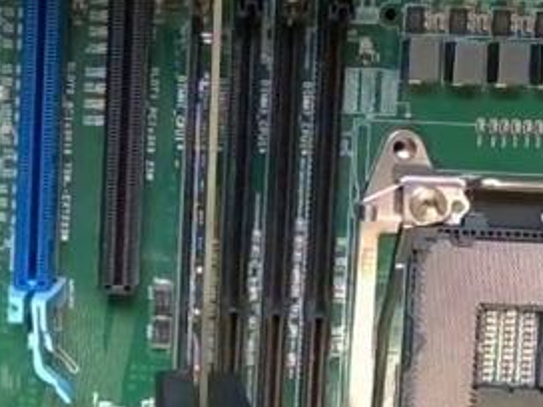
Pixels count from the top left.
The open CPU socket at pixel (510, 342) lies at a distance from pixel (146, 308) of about 89 mm.
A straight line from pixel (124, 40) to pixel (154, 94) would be 15 mm long.
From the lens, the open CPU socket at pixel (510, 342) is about 208 mm away.
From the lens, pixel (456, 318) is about 206 mm away.
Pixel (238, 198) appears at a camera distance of 195 mm.
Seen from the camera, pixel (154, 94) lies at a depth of 190 mm.
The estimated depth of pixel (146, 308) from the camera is 198 mm.
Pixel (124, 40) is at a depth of 183 mm.
